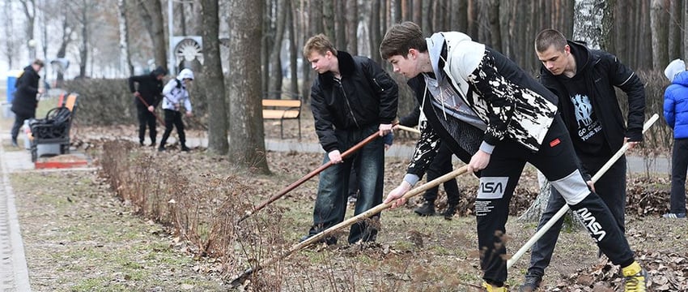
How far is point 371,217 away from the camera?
5875 mm

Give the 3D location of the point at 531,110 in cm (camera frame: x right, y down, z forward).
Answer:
(97, -18, 470)

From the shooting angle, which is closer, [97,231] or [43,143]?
[97,231]

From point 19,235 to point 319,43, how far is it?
12.0ft

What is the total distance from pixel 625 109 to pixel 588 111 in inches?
380

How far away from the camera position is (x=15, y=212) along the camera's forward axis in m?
10.1

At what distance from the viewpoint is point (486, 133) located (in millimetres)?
4730

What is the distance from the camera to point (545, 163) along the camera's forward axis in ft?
15.8

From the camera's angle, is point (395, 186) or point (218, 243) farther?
point (395, 186)

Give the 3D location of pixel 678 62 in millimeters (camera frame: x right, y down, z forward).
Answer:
(3346, -838, 9094)

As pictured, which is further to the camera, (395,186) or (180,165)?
(180,165)

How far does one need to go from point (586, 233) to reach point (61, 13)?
73.1 metres

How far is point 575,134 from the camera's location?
5809mm

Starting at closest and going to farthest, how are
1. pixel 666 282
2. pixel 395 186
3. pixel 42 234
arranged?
1. pixel 666 282
2. pixel 42 234
3. pixel 395 186

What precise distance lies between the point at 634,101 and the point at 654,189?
16.8 ft

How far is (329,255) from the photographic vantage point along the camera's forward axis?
16.6 feet

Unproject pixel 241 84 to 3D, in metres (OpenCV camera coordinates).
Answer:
(-1.48, -0.88, 13.16)

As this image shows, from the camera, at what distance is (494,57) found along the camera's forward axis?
4680 millimetres

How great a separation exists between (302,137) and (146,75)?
4.24 meters

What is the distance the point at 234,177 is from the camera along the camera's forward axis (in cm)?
592

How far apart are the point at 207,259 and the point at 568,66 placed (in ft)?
9.97

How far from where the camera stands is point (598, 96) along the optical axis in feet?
18.6

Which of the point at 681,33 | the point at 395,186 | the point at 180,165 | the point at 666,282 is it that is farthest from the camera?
the point at 681,33
